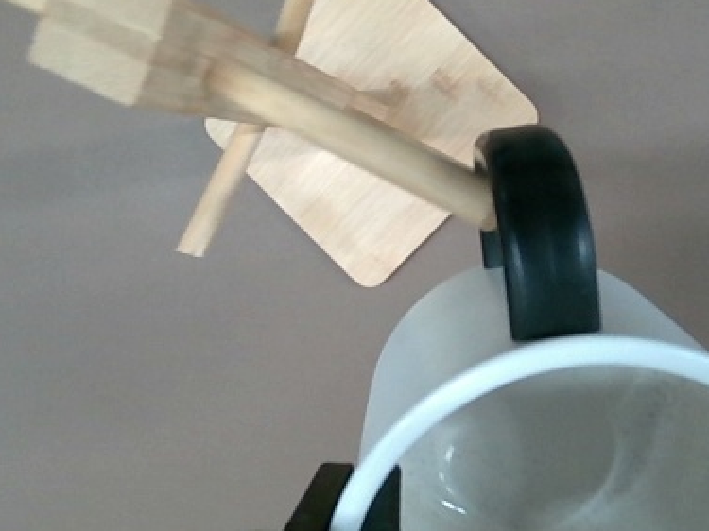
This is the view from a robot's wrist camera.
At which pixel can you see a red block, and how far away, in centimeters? Not found.
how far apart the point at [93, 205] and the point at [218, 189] 29.3 centimeters.
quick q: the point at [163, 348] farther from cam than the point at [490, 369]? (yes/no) Yes.
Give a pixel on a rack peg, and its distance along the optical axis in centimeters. [335, 131], 16.6 centimeters
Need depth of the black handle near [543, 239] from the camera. 12.5 centimeters.
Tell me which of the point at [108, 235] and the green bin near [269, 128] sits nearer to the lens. Not in frame.
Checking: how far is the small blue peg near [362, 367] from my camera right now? No small blue peg in this image.
